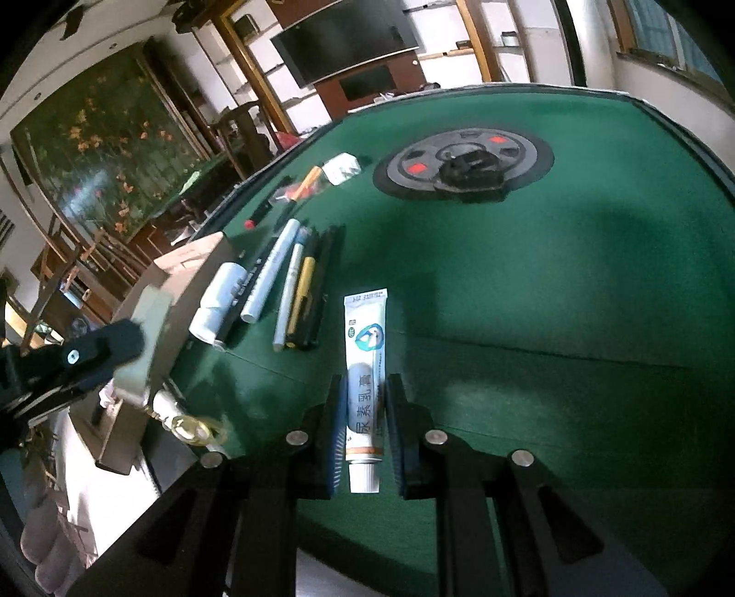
I'd like to know the distance between the point at (379,361) and the point at (455,425). I need it in millimeters. Digits only.
=> 51
How far away from the viewer does the point at (306,384) sit? I need it in millimeters. Digits only.
=> 176
what is distance of the point at (223,379) to the camera
I need it in millimeters. Digits only.
=> 207
How much distance separates the camera from the point at (379,361)? I need it in millimeters. Digits only.
=> 127
Looking at this photo, what's the depth of the point at (390,67)? I need it in millimeters. Digits only.
=> 1783
Tell me the distance from the camera to the point at (406,281). I need it in millimeters. Digits only.
=> 202
Say the depth of the point at (455,425). I need it in millimeters. Digits only.
=> 127
